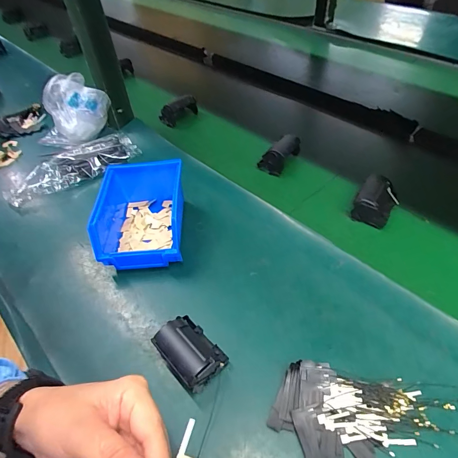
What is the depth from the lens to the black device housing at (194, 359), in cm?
34.8
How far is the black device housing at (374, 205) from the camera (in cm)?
46.8
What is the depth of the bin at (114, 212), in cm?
45.8
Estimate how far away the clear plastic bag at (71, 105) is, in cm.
64.0
